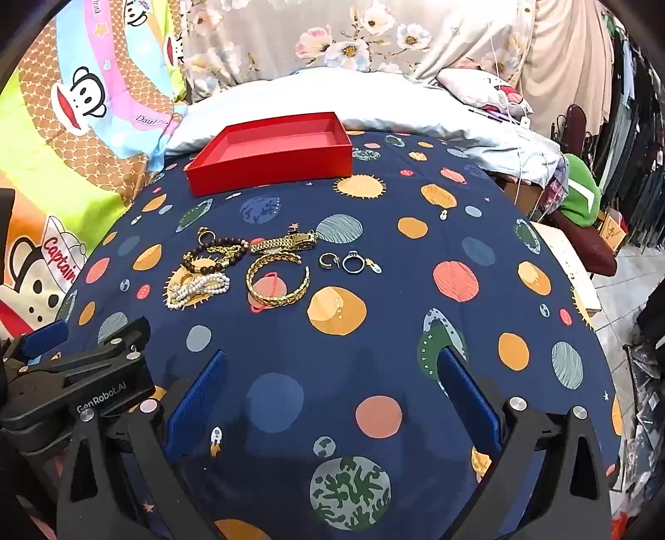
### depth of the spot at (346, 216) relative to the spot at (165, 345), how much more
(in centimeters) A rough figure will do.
10 cm

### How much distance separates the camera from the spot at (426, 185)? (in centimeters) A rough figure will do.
34 cm

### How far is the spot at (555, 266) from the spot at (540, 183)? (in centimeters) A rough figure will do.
50 cm

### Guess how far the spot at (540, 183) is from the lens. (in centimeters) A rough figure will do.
52 cm

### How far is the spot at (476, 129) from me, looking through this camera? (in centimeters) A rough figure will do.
50 cm

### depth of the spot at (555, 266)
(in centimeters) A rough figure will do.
23 cm

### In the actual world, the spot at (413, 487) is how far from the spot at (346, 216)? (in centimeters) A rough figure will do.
27 cm

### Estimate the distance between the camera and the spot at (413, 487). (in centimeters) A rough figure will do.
12 cm

